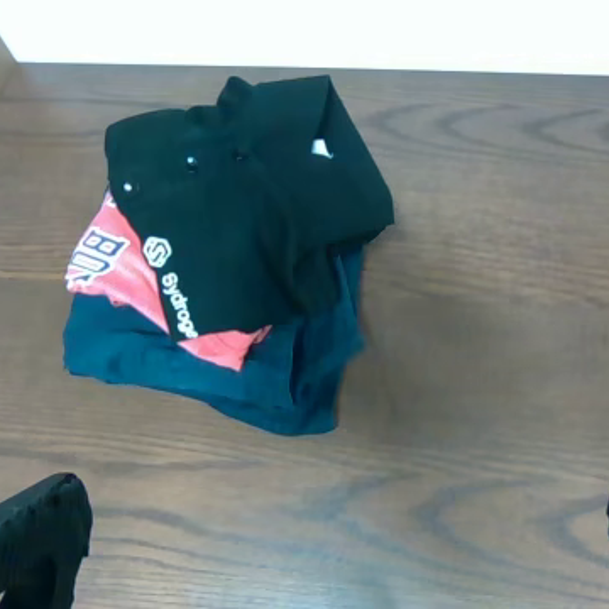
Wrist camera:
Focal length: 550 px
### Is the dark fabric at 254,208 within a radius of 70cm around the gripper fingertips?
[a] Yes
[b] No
a

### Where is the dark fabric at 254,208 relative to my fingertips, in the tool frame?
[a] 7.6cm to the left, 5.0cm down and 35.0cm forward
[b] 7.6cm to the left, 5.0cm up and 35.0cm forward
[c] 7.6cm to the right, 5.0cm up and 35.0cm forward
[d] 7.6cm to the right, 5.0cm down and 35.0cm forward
a

